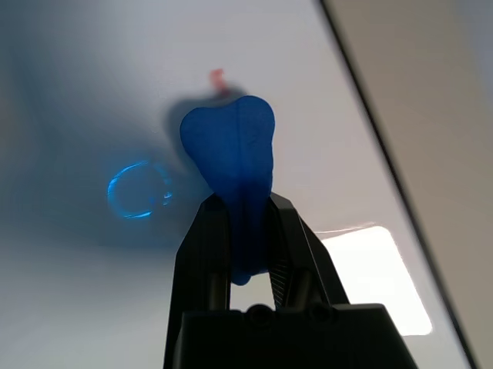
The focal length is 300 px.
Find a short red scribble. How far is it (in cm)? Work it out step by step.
Position in the image: (218, 82)
Opposite edges: (215, 69), (222, 95)
Size in pixels = sqrt((222 - 215)**2 + (95 - 69)**2) = 27 px
Real size ~ 1.3 cm
Distance from the camera = focal length * real size / size in pixels = 300 * 1.3 / 27 = 14.4 cm
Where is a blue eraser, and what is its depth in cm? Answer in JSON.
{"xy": [226, 138], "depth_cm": 12.4}
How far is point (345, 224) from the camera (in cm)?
17.2
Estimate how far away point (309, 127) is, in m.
0.158
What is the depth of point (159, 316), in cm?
16.5
